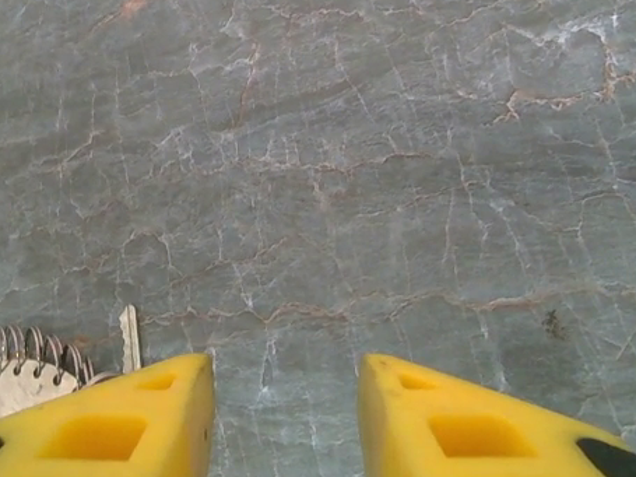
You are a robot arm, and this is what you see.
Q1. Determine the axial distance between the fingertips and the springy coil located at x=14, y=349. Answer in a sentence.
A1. Moving straight along its axis, the tool tip reaches the level of the springy coil located at x=14, y=349 after 11.2 centimeters.

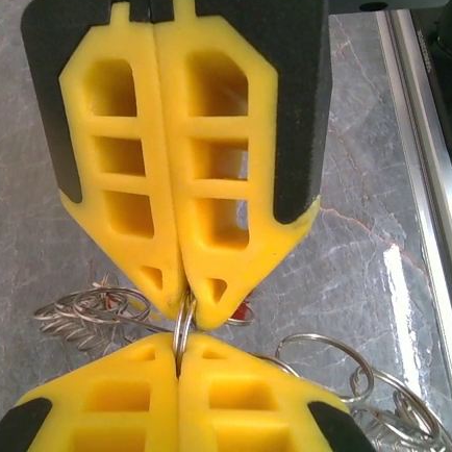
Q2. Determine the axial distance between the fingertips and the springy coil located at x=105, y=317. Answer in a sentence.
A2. Moving straight along its axis, the tool tip reaches the level of the springy coil located at x=105, y=317 after 13.4 centimeters.

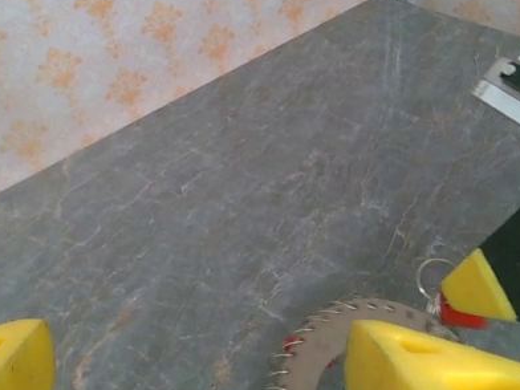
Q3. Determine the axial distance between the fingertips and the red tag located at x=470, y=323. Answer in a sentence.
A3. Moving straight along its axis, the tool tip reaches the level of the red tag located at x=470, y=323 after 13.4 centimeters.

